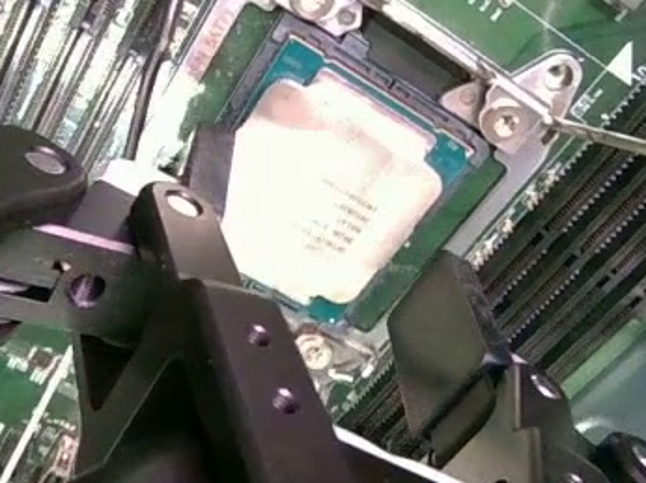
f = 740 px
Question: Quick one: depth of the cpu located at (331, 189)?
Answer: 15.8 cm

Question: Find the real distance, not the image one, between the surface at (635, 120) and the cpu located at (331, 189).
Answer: 6.4 cm

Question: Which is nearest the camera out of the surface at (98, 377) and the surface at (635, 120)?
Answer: the surface at (98, 377)

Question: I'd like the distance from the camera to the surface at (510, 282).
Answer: 17.7 cm

